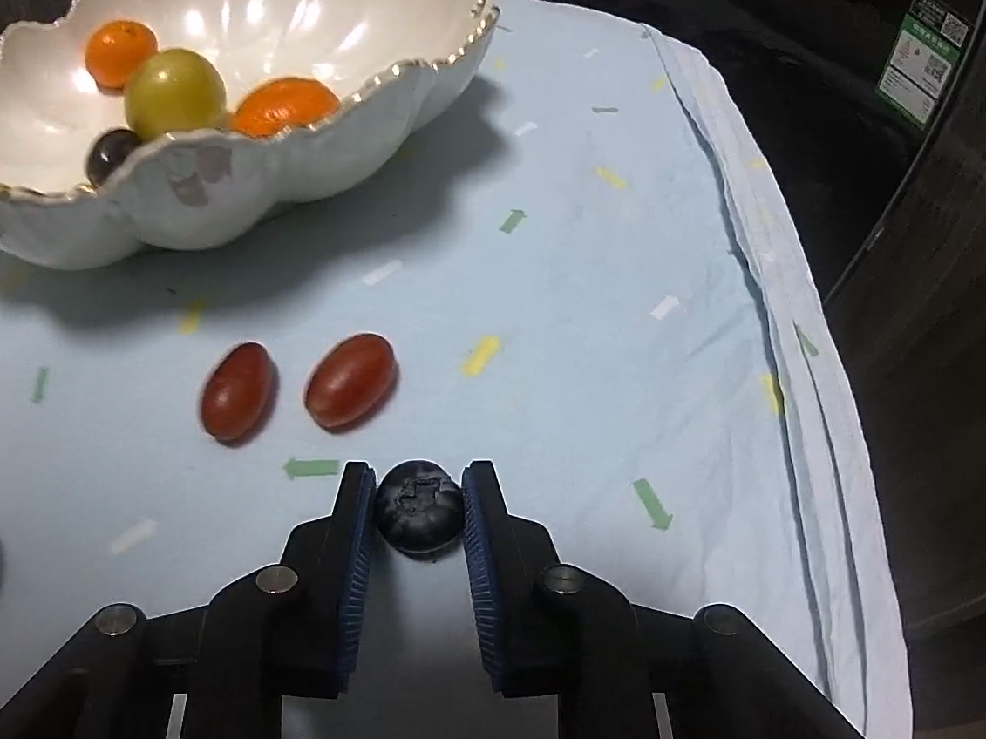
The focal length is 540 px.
Which way the scalloped white bowl at [397, 37] moves to reach the green fruit at [174, 92], left or right in the image: left.
Left/right direction to push the dark fruit at [417, 509] to the green fruit at [174, 92]: left.
For the dark fruit at [417, 509] versus the green fruit at [174, 92] in the camera frame, the vertical direction is down.
Against the dark fruit at [417, 509], in depth from the camera, the green fruit at [174, 92] is farther.
the depth move for the scalloped white bowl at [397, 37] to reach the dark fruit at [417, 509], relative to the camera, is closer
